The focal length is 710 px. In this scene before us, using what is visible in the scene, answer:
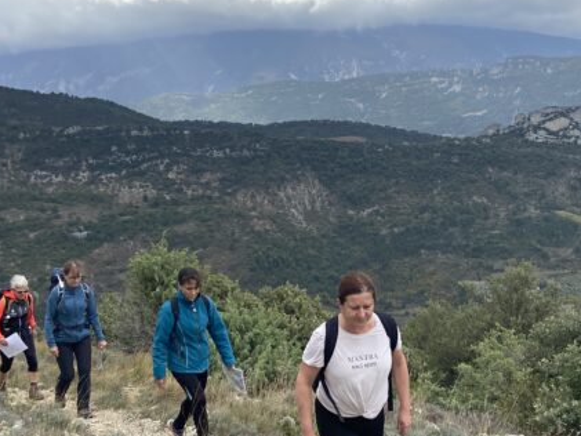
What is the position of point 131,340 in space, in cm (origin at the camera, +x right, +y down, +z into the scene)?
(-460, 376, 2203)

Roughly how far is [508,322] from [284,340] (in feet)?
66.9

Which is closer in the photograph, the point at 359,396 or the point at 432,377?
the point at 359,396

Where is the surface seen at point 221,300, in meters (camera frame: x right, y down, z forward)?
(-2.41, 3.16, 26.88)

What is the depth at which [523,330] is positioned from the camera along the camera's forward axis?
1433 inches

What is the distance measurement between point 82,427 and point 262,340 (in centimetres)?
1236

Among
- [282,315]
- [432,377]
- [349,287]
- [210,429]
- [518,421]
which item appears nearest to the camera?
[349,287]

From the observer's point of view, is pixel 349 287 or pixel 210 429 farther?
pixel 210 429

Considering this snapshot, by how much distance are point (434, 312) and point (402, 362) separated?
1671 inches

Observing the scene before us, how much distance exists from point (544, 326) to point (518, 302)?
2060 centimetres

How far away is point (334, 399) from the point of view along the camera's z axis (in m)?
4.63

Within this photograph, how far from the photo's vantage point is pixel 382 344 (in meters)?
4.72

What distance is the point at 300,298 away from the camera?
3443cm

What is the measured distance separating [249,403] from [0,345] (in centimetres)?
368

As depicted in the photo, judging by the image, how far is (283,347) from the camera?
20583 mm

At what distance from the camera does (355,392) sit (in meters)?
4.57

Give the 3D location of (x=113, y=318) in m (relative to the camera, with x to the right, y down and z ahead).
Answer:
(-5.55, 3.37, 24.04)

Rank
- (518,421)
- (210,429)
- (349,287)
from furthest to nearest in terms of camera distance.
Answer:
(518,421), (210,429), (349,287)

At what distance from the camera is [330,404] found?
4.68m

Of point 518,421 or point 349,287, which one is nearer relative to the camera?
point 349,287

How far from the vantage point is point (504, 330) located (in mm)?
35381

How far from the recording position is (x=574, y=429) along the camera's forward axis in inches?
453

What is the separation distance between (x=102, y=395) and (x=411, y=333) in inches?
1481
